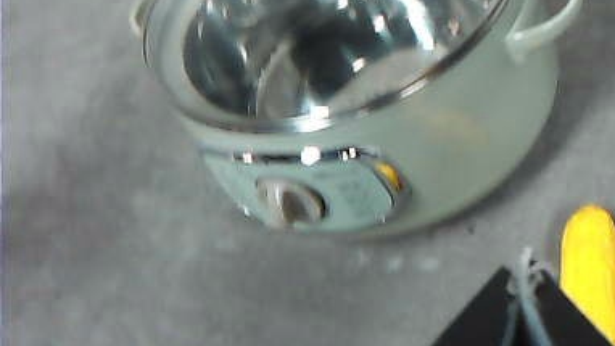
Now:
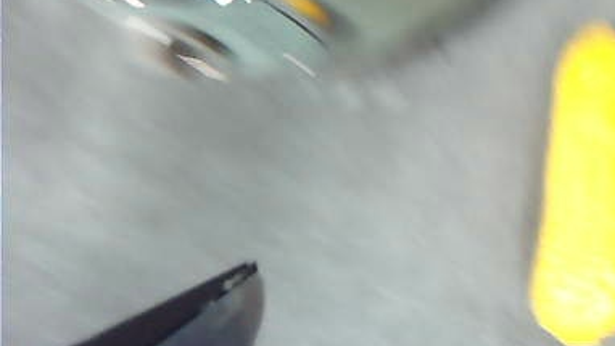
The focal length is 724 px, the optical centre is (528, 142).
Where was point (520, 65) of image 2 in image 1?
[529, 237]
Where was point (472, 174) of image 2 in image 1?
hidden
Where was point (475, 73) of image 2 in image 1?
[495, 243]
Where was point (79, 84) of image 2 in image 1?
[164, 259]
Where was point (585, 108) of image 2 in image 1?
[582, 257]
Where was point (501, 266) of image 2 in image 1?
out of view
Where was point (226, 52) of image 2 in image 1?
[322, 202]
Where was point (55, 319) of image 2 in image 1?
out of view
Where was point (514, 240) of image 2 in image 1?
out of view
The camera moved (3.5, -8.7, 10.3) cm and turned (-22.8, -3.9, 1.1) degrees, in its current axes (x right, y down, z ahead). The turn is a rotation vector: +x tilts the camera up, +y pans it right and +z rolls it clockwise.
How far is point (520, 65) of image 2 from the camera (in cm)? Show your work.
Same point in image 1: (529, 237)
Lens distortion: small
Without the rotation = (529, 237) rotated by (22.8, 3.9, -1.1) degrees = (579, -57)
Shift in y = -57 - 65 = -122 px
Pixels from centre = -57 - 142 = -199 px
Depth = (focal length · move down - pixels from centre · move ahead) / shift = (724 · (-8.7) - (-199) · 10.3) / (-122) = (-6298.8 - (-2049.7)) / (-122) = -4249.1 / (-122) = 34.8 cm
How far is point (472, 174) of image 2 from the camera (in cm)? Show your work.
Same point in image 1: hidden, so can't triangulate
Estimated depth ≈ 33.8 cm
